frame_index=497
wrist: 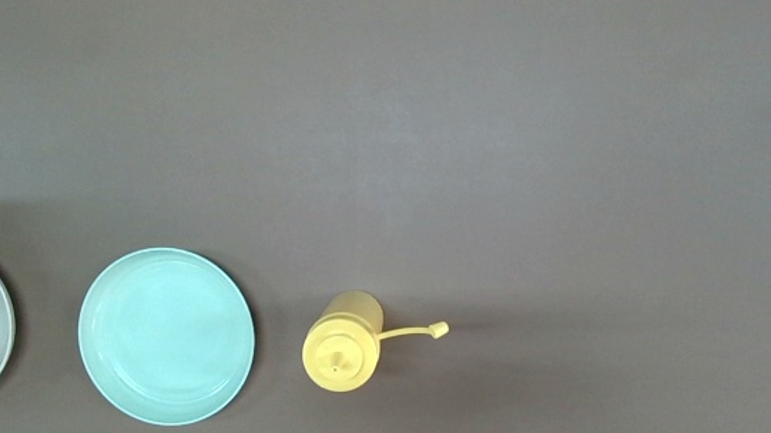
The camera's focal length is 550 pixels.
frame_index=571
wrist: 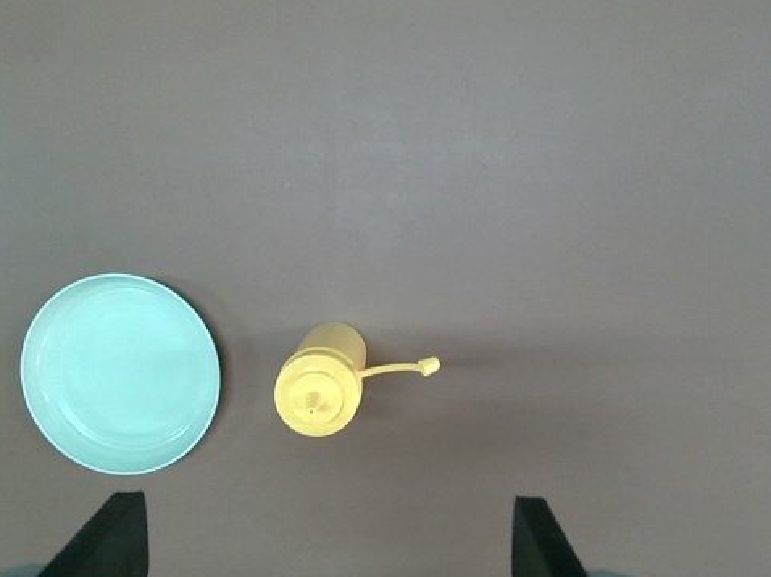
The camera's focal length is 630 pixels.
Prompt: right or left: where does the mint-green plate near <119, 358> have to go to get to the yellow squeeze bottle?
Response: right

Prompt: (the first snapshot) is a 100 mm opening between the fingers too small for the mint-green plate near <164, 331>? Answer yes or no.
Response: yes

